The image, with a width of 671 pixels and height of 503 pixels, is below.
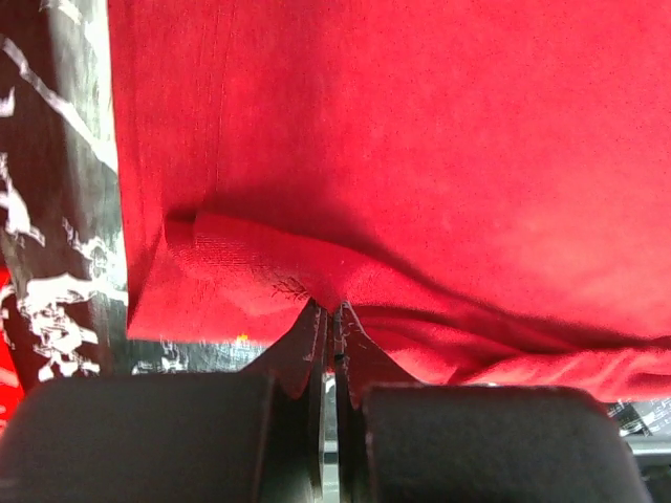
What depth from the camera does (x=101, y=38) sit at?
105mm

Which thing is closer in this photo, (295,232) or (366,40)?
(366,40)

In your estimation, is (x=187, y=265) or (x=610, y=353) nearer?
(x=187, y=265)

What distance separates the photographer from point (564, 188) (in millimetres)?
164

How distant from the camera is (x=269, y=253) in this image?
0.153 m

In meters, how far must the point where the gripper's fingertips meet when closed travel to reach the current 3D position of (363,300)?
0.028

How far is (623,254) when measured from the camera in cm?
18.6

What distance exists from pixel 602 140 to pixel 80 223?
194 mm

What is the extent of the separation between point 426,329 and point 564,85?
11.3cm

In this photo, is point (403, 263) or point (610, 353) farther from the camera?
point (610, 353)

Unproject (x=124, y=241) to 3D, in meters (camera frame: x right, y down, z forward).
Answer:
(-0.079, -0.005, 0.151)

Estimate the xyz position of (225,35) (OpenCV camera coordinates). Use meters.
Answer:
(-0.032, -0.063, 0.116)

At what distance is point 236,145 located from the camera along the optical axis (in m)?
0.137

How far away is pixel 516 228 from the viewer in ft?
0.570

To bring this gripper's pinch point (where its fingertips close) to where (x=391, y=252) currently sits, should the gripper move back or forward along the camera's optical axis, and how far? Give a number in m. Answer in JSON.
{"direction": "forward", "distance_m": 0.021}

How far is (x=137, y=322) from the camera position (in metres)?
0.175

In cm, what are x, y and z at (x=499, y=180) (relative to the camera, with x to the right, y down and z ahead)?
(6.4, -2.9, 15.9)

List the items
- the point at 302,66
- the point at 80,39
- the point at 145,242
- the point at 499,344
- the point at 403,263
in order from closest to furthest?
the point at 80,39 → the point at 302,66 → the point at 145,242 → the point at 403,263 → the point at 499,344

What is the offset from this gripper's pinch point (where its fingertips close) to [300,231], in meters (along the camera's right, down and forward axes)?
(-0.012, -0.029, 0.008)

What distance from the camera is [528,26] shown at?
12.4 centimetres

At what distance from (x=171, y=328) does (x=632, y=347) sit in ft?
0.784

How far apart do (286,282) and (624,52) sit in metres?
0.138

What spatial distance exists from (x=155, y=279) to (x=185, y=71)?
8.0 cm

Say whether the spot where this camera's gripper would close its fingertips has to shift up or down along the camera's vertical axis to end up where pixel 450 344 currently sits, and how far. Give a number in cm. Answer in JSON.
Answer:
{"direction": "down", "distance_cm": 2.4}

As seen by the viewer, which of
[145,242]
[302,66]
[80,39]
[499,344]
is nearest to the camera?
[80,39]

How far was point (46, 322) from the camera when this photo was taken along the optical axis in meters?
0.175
